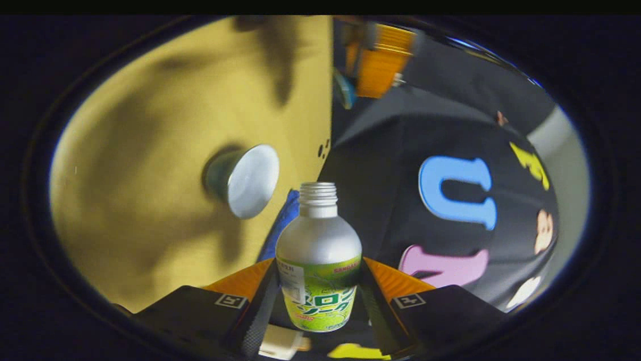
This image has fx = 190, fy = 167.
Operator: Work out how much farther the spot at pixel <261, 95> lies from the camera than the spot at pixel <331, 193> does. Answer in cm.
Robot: Estimated 7.0 centimeters.
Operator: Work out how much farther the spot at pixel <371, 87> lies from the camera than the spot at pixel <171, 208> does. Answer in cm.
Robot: Estimated 3.6 centimeters.
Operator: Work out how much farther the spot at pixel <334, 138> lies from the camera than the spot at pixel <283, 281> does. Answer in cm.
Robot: Estimated 52.8 centimeters.
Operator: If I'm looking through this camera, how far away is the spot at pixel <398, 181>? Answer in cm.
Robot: It's roughly 54.7 centimeters from the lens.
